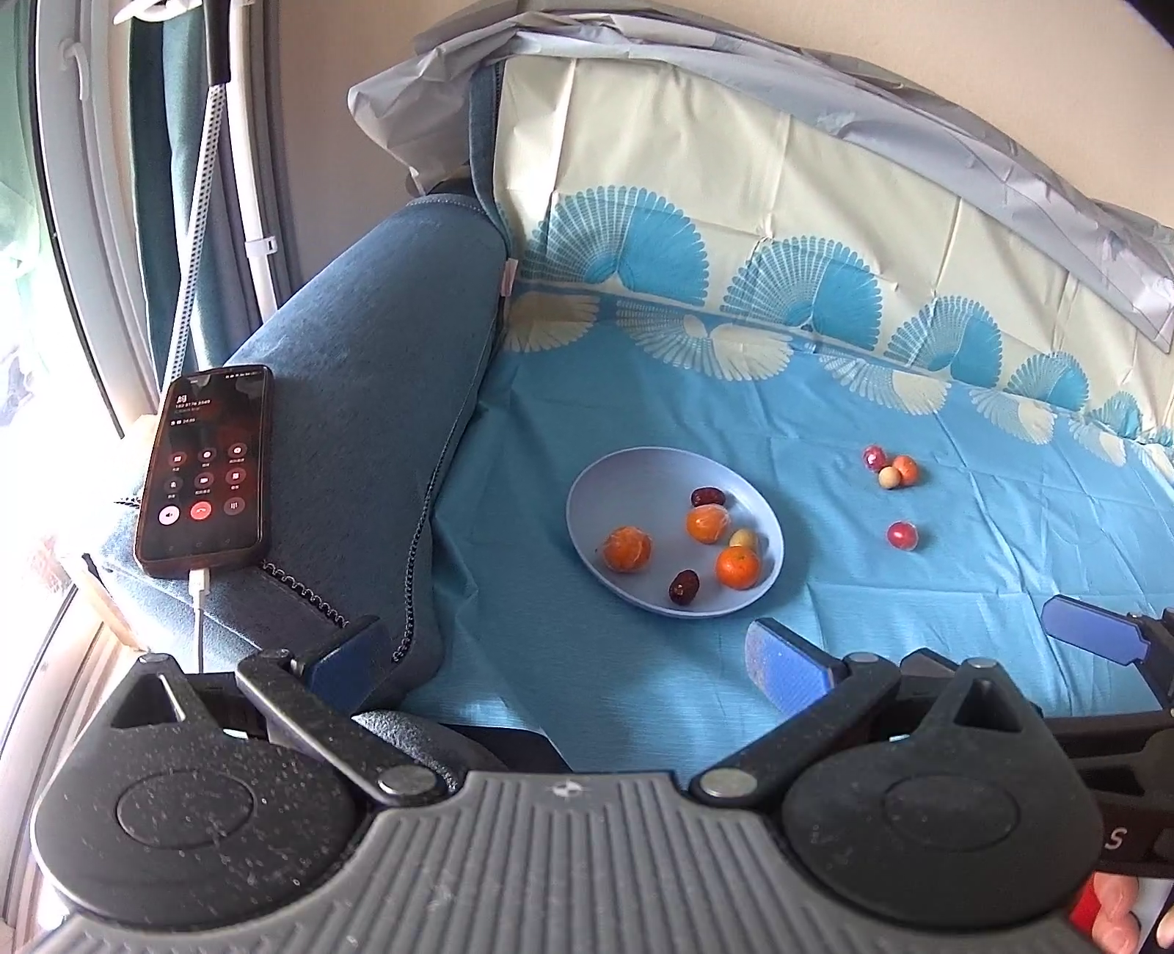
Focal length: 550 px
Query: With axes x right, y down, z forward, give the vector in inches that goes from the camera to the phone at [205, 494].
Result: (-7.8, 0.1, 9.8)
